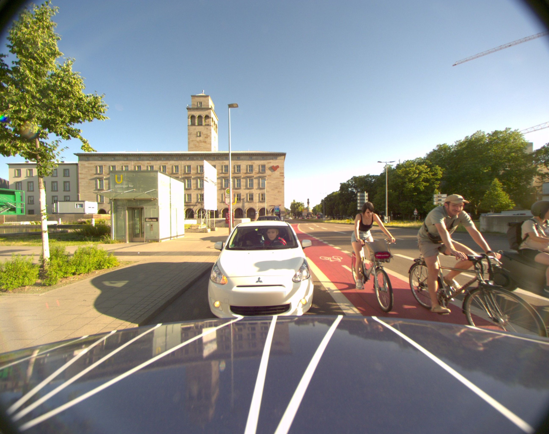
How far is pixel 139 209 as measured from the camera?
460 inches

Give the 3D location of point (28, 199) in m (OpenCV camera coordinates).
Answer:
(-74.53, -5.99, 58.14)

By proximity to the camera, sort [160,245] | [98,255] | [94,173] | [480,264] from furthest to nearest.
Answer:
[94,173] → [160,245] → [98,255] → [480,264]

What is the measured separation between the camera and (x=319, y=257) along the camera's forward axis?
7.84m

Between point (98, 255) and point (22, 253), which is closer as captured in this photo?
point (98, 255)

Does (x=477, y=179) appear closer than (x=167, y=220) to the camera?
No

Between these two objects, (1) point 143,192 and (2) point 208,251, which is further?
(1) point 143,192

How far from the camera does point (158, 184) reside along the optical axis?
11442 millimetres

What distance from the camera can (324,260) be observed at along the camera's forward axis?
7267mm

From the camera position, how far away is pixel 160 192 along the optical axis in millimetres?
11523

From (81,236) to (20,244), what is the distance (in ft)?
9.14

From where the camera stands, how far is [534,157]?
5587cm

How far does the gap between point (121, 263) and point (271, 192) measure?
50.3 metres

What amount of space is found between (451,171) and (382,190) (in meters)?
19.0

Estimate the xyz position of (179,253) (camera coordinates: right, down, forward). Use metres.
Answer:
(-4.27, 1.51, 8.60)

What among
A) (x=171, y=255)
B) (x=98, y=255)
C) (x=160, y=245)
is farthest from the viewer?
(x=160, y=245)

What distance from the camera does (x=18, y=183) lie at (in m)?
58.1

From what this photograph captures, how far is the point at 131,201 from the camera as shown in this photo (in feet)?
36.4

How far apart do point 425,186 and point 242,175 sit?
51993 millimetres

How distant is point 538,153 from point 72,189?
131m

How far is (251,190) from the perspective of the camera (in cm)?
5591

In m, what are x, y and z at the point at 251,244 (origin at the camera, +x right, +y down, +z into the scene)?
(-0.66, 0.68, 5.17)

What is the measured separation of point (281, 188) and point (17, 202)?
216 ft
